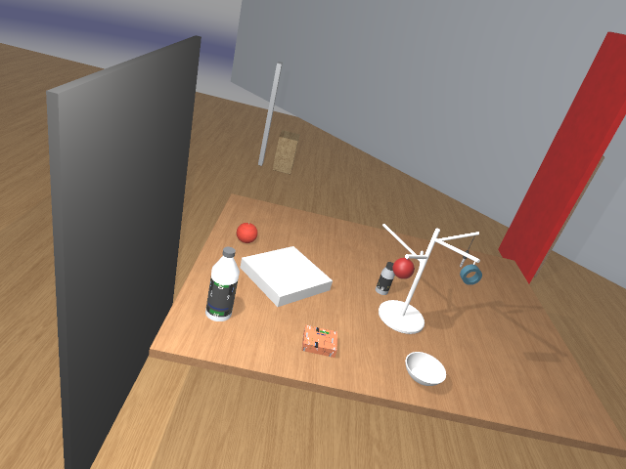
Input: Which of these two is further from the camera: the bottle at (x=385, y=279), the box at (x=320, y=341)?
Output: bottle
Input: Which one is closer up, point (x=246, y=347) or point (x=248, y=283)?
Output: point (x=246, y=347)
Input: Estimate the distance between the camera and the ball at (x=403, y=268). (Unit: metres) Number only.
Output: 1.20
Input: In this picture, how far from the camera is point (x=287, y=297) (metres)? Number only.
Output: 1.31
